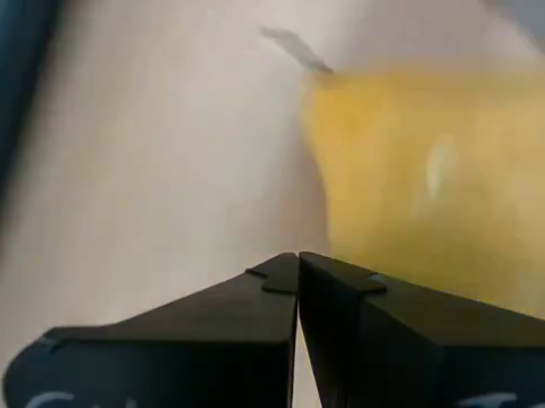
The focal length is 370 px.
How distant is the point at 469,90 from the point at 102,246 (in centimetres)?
15.8

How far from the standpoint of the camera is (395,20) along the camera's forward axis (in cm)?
13.4

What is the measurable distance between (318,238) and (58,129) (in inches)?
4.94

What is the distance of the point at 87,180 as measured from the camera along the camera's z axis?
16.1cm

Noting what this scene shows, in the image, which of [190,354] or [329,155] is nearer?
[190,354]

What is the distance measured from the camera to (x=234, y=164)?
147mm

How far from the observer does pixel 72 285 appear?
16.3 centimetres

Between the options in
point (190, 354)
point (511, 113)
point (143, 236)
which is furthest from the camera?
point (143, 236)

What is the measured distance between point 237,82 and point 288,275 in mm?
96

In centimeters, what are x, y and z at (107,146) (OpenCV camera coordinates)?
(-7.2, -2.5, 15.8)

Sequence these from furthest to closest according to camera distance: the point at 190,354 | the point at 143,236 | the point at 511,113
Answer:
the point at 143,236 > the point at 511,113 > the point at 190,354

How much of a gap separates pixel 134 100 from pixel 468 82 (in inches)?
5.12

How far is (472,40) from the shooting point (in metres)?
0.13

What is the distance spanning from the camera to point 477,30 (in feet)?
0.42

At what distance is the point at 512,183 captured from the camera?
126 mm

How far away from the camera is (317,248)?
0.464 ft

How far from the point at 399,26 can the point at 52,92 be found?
149mm

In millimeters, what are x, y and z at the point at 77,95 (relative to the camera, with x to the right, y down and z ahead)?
(-87, -48, 161)

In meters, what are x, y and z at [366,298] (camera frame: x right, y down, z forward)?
(0.016, 0.016, 0.063)

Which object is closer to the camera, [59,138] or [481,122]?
[481,122]

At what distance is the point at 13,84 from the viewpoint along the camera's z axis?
0.533 ft

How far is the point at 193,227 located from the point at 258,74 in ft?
0.22

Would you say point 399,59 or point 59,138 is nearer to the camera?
point 399,59
